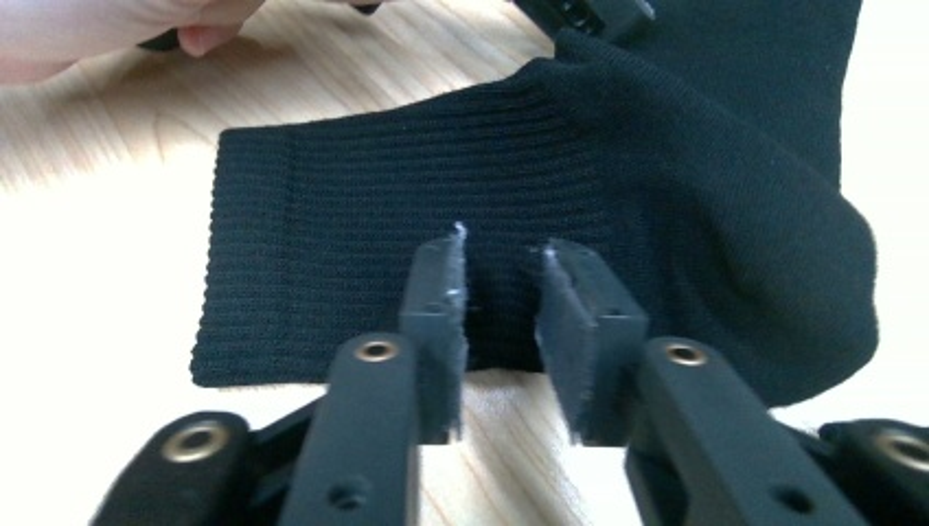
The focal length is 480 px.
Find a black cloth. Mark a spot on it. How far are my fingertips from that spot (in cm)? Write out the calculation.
Where the fingertips would meet: pixel (500, 299), depth ≈ 11.2 cm
Black cloth: pixel (647, 150), depth ≈ 10.6 cm
Ahead = object depth - fingertip depth = 10.6 - 11.2 = -0.6 cm
Right of the fingertips ≈ 3.2 cm
Down from the fingertips ≈ -3.4 cm
Total distance = sqrt(ahead^2 + right^2 + down^2) = sqrt((-0.6)^2 + 3.2^2 + (-3.4)^2) = 4.7 cm
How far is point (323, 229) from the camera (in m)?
0.113
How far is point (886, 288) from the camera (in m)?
0.114
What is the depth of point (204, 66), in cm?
15.8
